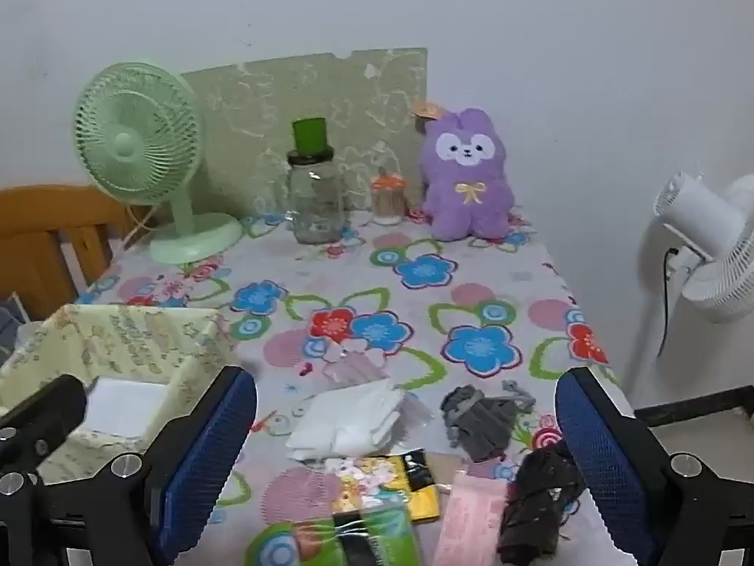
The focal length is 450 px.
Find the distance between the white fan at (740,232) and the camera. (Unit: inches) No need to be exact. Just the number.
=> 24
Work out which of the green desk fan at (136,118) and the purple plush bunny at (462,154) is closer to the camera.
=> green desk fan
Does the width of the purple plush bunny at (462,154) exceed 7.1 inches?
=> no
